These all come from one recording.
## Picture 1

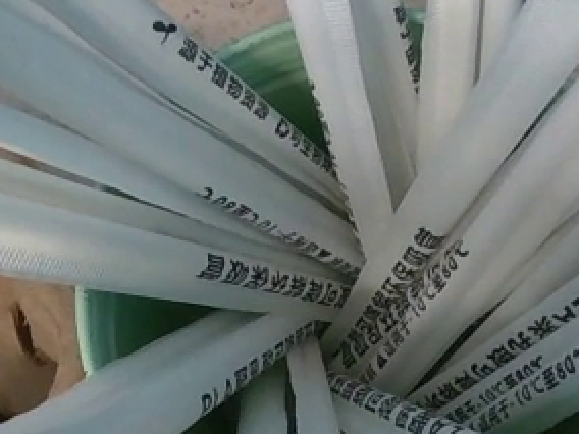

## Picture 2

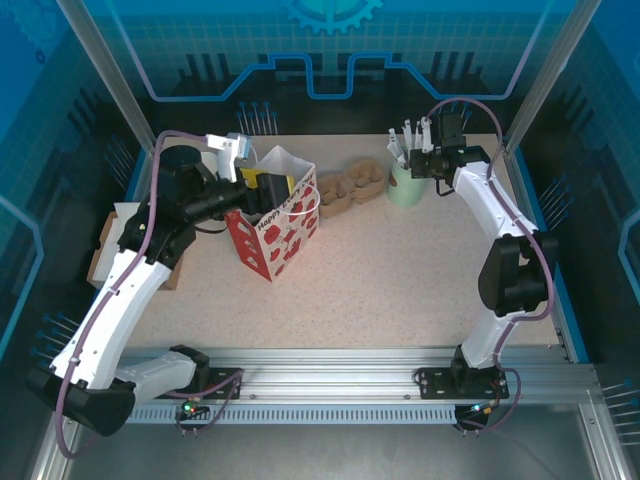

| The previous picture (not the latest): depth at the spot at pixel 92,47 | 130 mm |
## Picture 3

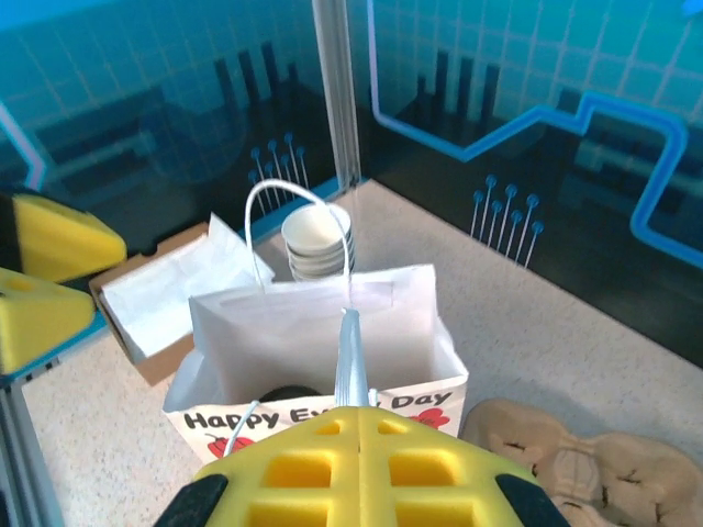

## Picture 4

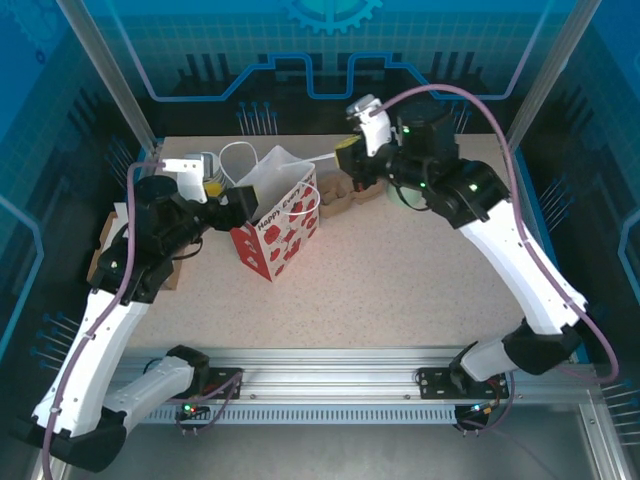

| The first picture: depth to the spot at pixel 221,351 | 151 mm |
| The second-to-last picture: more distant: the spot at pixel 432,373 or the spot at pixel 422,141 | the spot at pixel 422,141 |
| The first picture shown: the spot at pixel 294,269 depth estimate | 178 mm |
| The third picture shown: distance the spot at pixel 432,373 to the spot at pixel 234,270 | 376 mm |
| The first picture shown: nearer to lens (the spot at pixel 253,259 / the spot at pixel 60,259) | the spot at pixel 60,259 |
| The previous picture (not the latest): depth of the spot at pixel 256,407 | 292 mm |
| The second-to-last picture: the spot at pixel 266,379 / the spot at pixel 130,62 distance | 470 mm |
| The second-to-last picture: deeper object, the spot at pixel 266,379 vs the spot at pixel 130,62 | the spot at pixel 130,62 |
